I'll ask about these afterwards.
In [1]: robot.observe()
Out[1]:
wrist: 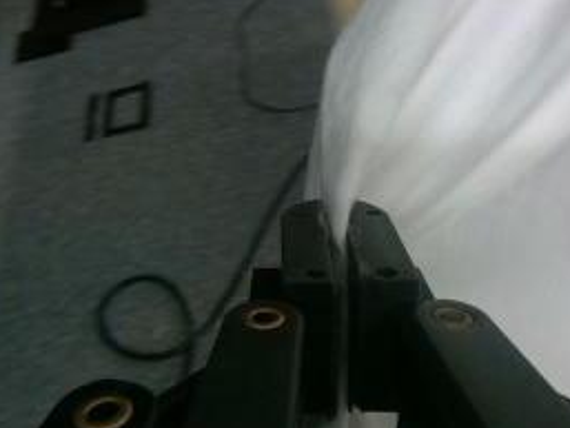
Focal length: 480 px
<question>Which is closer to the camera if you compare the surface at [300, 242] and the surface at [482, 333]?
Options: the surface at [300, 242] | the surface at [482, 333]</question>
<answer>the surface at [482, 333]</answer>
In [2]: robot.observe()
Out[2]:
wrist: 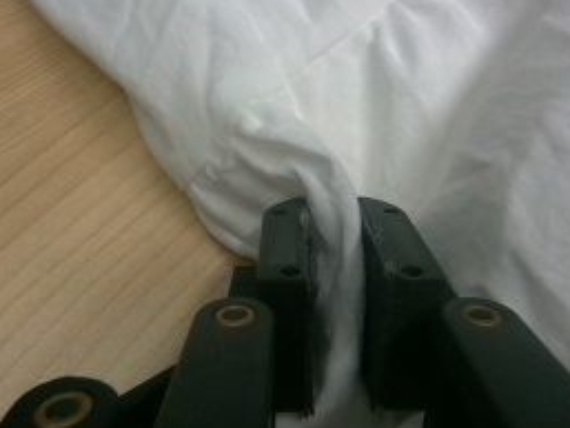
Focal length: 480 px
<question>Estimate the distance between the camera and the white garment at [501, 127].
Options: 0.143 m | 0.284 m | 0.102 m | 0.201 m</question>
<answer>0.143 m</answer>
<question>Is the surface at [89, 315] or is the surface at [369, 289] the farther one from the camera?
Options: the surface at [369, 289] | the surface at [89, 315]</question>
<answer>the surface at [89, 315]</answer>
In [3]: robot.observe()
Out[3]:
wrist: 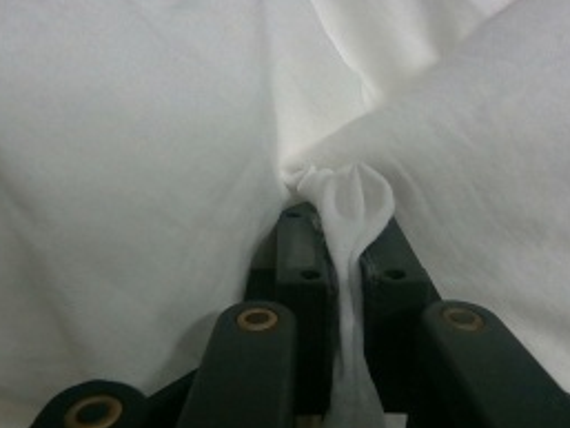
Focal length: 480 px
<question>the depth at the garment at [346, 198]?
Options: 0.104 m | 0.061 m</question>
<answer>0.104 m</answer>
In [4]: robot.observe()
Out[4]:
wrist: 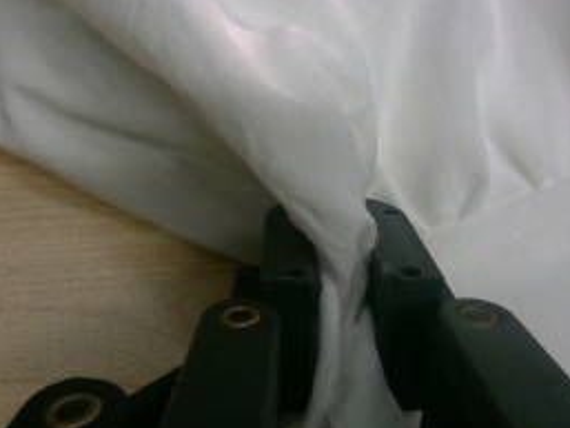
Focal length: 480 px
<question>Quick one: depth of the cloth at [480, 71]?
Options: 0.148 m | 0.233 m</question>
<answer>0.148 m</answer>
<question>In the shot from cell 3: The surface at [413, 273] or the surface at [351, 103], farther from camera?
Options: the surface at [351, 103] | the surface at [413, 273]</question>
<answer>the surface at [351, 103]</answer>
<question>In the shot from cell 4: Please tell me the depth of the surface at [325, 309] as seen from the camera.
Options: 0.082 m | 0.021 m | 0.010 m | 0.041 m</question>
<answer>0.082 m</answer>
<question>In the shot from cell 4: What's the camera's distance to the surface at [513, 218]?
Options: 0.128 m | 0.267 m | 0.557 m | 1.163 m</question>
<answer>0.128 m</answer>
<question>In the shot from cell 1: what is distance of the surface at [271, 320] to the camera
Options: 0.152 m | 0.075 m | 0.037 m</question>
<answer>0.075 m</answer>
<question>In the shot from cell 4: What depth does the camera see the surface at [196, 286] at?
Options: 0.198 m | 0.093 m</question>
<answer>0.093 m</answer>
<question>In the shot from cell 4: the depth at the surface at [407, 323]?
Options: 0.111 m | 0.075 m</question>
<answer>0.075 m</answer>
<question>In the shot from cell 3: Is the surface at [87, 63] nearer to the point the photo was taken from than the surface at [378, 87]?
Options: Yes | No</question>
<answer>Yes</answer>
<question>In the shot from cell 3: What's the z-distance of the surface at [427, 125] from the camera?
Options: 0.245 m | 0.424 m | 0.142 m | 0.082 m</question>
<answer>0.142 m</answer>
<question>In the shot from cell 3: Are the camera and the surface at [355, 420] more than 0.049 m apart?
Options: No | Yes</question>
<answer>Yes</answer>
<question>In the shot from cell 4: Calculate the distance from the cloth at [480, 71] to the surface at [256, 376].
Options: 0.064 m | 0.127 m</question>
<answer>0.127 m</answer>
